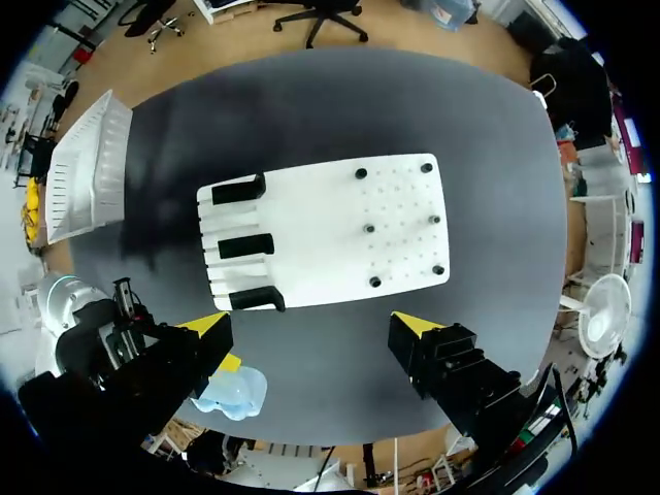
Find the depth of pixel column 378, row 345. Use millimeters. 252
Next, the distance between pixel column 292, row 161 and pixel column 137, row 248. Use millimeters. 278
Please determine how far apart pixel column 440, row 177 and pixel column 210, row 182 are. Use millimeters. 287
